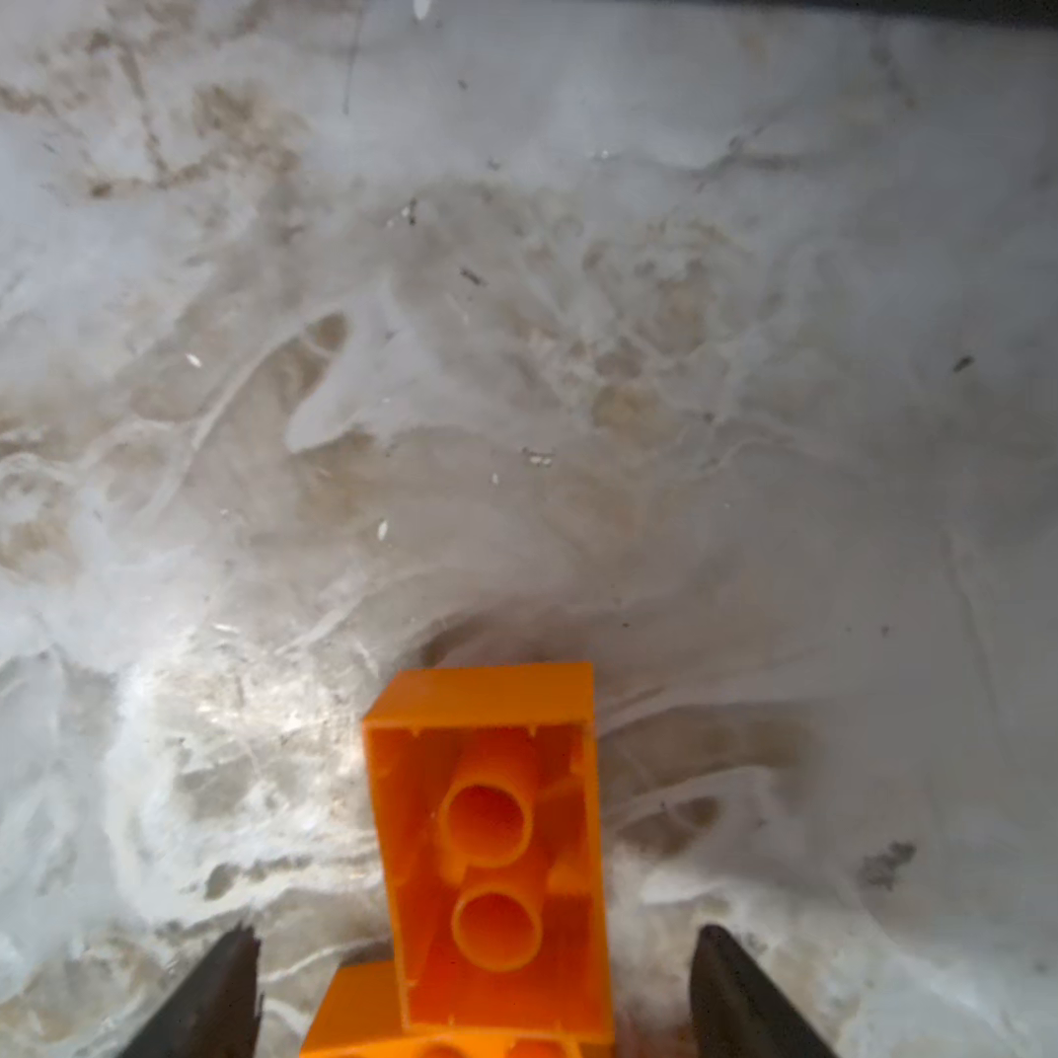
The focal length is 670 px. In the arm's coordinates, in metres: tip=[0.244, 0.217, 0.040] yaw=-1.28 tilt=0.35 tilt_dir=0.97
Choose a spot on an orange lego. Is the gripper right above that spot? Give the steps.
Orange lego: at (459, 1046)
Where the gripper would land: (474, 946)
Offset right in the picture ≈ -0.004 m
Offset up in the picture ≈ -0.020 m
Picture right, in the arm's axes = (cos(yaw), sin(yaw)) = (cos(-1.28), sin(-1.28)) = (0.287, -0.958)
Picture up, in the arm's axes = (-sin(yaw), cos(yaw)) = (0.958, 0.287)
Move = offset right · picture right + offset up · picture up = -0.004 · (0.287, -0.958) + (-0.020) · (0.958, 0.287) = (-0.020, -0.002) m
Target = tip + move = (0.244, 0.217) + (-0.020, -0.002) = (0.224, 0.215) m
Length of the move = √((-0.020)² + (-0.002)²) = 0.02010 m
Lined up (within 0.02 m)? 0.02010 ≥ 0.02, so no
